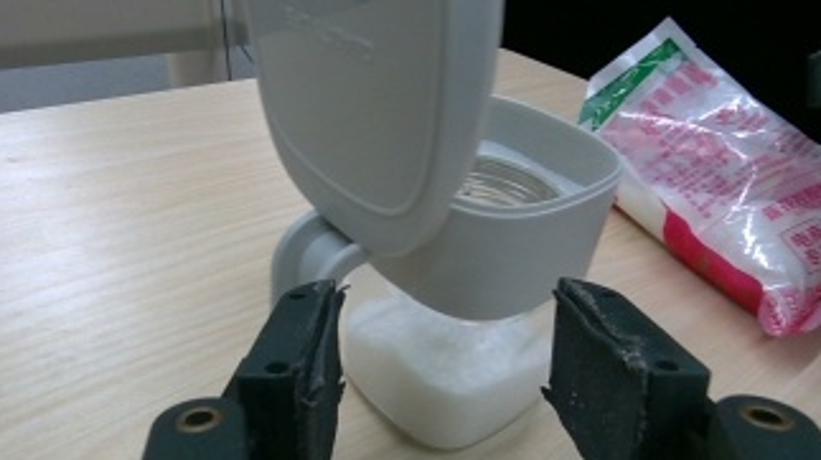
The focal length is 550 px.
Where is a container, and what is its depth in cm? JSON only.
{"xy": [476, 217], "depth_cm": 13.8}
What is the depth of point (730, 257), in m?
0.27
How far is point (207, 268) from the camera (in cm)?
27.6
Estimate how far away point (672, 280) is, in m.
0.30
